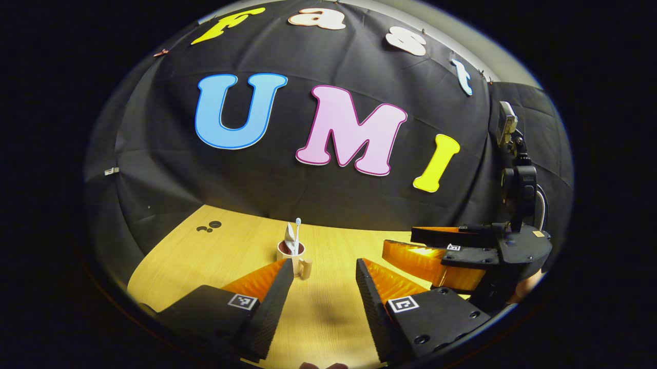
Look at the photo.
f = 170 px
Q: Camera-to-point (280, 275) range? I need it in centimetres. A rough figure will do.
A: around 11 centimetres
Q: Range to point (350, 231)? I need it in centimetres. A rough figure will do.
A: around 74 centimetres
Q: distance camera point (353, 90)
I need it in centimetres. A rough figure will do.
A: around 47 centimetres
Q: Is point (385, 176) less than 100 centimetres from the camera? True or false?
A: true
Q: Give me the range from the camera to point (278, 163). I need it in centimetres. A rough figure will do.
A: around 55 centimetres
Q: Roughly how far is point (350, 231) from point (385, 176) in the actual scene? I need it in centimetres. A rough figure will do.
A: around 34 centimetres
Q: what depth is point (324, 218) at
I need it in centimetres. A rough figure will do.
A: around 72 centimetres
